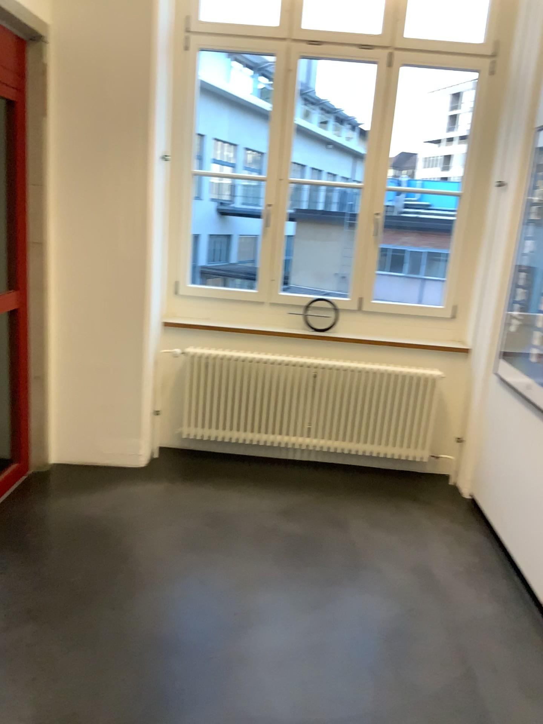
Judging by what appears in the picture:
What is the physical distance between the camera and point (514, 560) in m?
2.88

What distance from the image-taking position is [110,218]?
3430 mm

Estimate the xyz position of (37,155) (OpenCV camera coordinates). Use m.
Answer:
(-1.25, -1.06, 3.23)

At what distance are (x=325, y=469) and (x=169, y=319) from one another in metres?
1.42

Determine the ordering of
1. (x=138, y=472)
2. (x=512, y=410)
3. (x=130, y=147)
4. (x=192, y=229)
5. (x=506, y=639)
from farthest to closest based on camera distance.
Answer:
1. (x=192, y=229)
2. (x=138, y=472)
3. (x=130, y=147)
4. (x=512, y=410)
5. (x=506, y=639)

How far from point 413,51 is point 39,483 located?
133 inches

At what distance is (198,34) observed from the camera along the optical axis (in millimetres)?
3607

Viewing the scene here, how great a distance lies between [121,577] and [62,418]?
134 cm

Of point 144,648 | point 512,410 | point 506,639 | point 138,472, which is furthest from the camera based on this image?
point 138,472

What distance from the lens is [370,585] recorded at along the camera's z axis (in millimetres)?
2738

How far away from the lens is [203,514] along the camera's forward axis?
3.25 m

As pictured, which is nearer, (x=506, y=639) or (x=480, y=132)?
(x=506, y=639)

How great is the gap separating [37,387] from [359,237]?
219 centimetres

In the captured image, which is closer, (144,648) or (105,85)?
(144,648)

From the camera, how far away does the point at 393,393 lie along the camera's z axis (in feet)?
12.5

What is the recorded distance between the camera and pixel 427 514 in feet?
11.3

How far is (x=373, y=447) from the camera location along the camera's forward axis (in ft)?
12.8

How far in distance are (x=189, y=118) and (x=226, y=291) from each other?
1.13m

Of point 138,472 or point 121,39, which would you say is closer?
point 121,39

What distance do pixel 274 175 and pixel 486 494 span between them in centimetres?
232

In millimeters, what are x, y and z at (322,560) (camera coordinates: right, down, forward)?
(252, 997, 2916)

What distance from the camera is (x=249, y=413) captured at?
391cm

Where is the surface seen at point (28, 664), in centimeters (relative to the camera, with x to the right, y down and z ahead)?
(-85, 109, 211)
